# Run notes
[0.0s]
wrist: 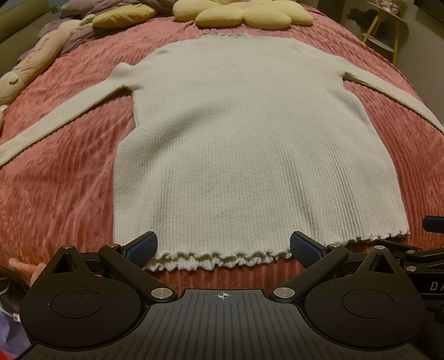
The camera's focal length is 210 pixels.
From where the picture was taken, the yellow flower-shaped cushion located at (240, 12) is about 513 millimetres away.
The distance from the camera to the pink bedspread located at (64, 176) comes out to 253 millimetres.
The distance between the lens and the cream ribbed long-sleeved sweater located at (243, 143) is 248 millimetres.
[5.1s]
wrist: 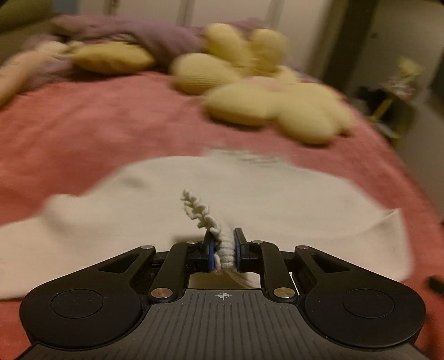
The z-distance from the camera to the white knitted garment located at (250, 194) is 269 millimetres.
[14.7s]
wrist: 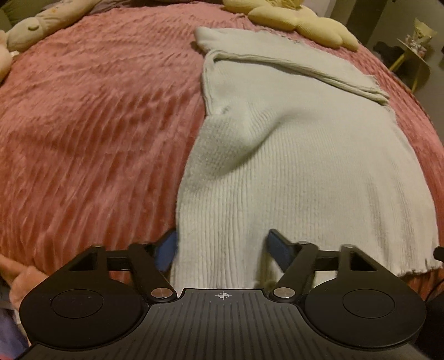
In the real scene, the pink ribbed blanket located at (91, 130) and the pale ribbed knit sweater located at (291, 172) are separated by 215 millimetres, point to point.
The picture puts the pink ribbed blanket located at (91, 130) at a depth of 192 millimetres.
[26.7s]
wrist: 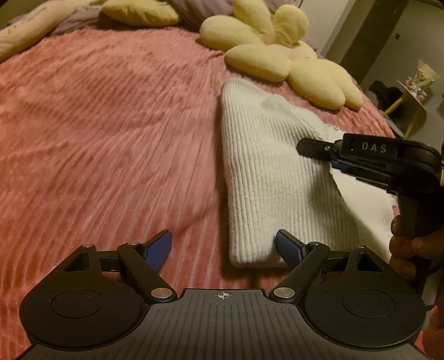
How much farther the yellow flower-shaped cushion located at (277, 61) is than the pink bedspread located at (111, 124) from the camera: 171 millimetres.
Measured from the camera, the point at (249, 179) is 164 millimetres away.
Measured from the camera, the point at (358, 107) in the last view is 484 millimetres away.
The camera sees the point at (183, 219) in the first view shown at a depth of 213 millimetres.
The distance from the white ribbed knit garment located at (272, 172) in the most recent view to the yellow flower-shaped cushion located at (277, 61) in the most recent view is 367 millimetres.
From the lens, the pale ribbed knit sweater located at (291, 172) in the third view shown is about 186 millimetres away.
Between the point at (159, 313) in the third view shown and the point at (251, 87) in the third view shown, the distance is 255 millimetres.
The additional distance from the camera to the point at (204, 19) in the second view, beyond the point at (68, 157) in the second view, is 1212 millimetres.
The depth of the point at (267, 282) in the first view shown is 188 millimetres.
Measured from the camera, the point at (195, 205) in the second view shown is 139 millimetres away.
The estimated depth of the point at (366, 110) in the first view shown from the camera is 294 millimetres.
